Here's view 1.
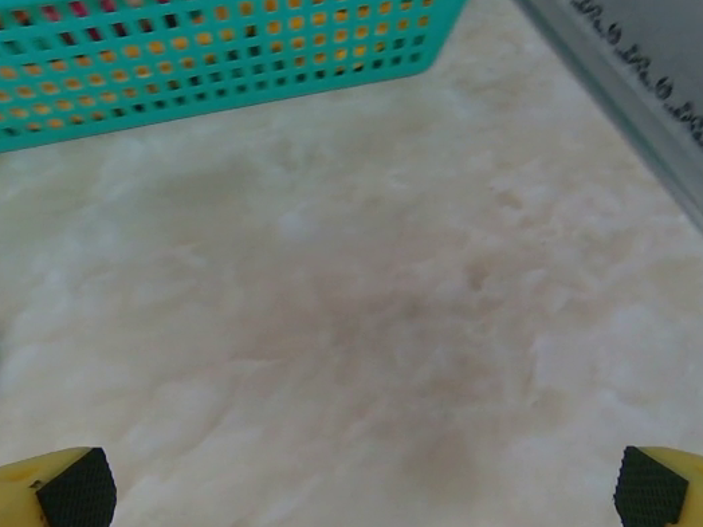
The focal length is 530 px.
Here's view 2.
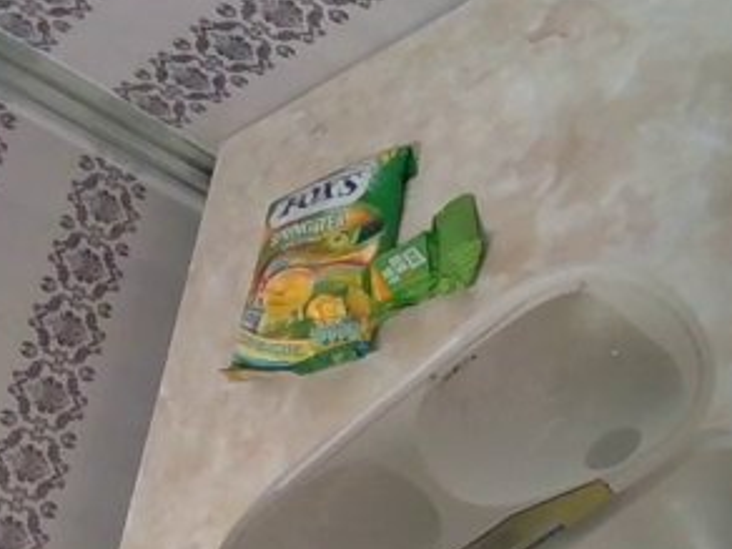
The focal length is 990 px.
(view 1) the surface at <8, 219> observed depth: 26.6 centimetres
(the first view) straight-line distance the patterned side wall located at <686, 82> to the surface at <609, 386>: 22.9 centimetres
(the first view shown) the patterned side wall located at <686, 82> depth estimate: 33.3 centimetres
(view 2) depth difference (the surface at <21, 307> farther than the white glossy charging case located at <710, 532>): 68.9 centimetres
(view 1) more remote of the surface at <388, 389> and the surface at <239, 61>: The surface at <239, 61>
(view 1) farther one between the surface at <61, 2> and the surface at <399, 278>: The surface at <399, 278>
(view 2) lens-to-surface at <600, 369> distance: 9.7 centimetres
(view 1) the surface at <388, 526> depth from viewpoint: 19.5 centimetres
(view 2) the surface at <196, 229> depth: 92.4 centimetres
